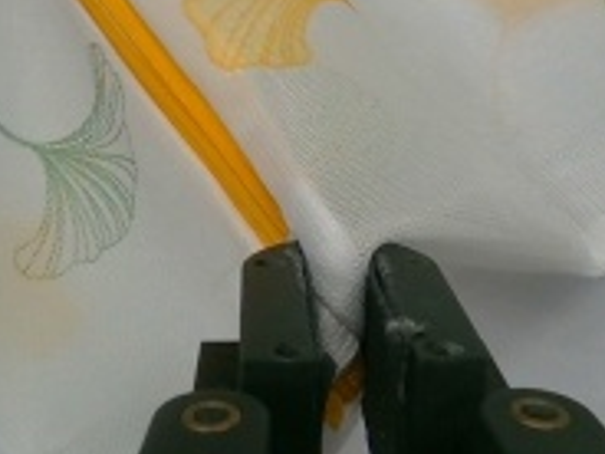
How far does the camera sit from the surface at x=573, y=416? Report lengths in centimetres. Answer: Its depth is about 7.1 centimetres.
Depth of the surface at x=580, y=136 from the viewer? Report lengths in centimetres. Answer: Around 16.2 centimetres.
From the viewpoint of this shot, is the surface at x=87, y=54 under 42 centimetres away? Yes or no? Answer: yes
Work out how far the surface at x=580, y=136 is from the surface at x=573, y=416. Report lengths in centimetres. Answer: My estimate is 10.5 centimetres.
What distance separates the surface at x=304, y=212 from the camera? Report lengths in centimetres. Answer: 11.6 centimetres or so.
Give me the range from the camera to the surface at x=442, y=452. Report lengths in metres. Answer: The surface at x=442, y=452 sits about 0.076 metres away.
